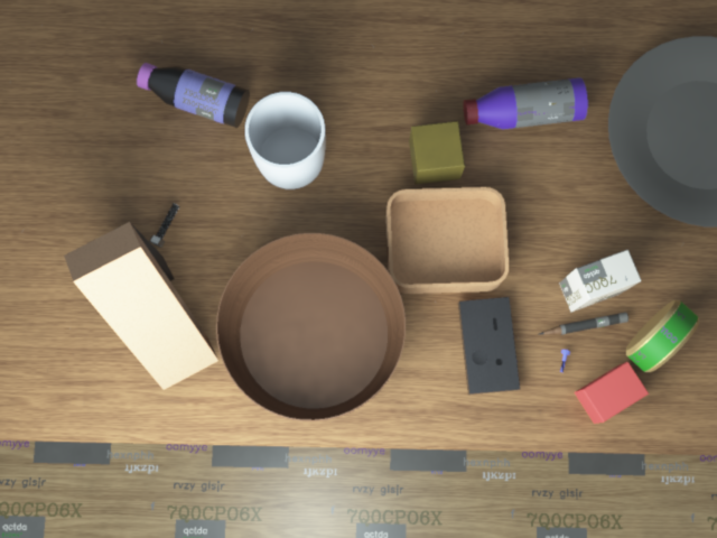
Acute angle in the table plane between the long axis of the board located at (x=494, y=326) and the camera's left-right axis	85°
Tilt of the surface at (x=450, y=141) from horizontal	0°
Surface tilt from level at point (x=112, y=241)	25°
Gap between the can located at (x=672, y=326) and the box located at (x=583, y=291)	45 mm
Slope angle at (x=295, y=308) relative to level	0°
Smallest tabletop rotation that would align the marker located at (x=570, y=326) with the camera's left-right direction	11°
